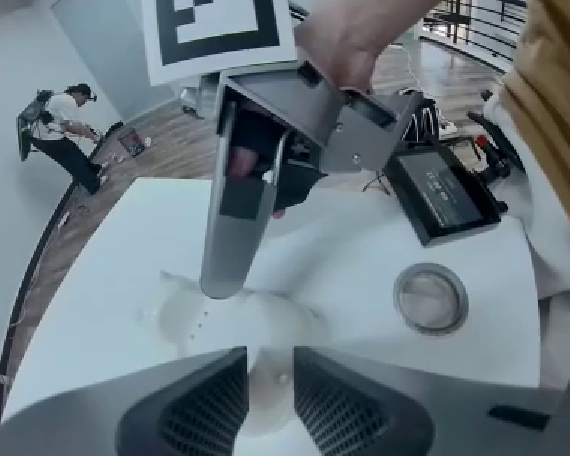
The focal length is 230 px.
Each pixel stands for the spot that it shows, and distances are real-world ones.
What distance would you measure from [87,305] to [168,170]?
1.95 m

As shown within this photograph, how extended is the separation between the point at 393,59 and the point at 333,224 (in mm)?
3645

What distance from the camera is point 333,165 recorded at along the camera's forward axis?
0.15 meters

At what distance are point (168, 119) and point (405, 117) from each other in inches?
137.85

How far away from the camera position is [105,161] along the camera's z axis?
254.7cm

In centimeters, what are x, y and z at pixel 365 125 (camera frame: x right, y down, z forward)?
(5.1, -6.5, 13.5)

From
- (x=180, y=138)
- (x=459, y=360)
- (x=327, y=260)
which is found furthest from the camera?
(x=180, y=138)

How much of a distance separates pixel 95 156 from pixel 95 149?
0.13 meters

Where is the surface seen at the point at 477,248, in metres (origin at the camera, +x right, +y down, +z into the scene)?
(0.204, 0.018, 0.202)

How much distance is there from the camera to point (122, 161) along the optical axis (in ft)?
7.79

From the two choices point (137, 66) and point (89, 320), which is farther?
point (137, 66)

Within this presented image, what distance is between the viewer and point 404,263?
214 mm

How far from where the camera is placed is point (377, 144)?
14.1cm

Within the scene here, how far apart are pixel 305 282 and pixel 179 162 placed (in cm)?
212.3

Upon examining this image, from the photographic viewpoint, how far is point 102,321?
0.810 feet

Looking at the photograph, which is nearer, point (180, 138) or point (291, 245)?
point (291, 245)

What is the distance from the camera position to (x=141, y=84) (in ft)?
9.82

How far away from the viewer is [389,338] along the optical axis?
179mm

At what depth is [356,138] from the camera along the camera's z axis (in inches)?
5.42

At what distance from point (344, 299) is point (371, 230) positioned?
0.09m

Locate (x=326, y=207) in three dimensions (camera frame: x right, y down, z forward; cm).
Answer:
(5.1, -2.6, 28.2)

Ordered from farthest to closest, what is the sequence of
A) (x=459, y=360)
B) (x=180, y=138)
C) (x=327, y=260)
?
(x=180, y=138) > (x=327, y=260) > (x=459, y=360)
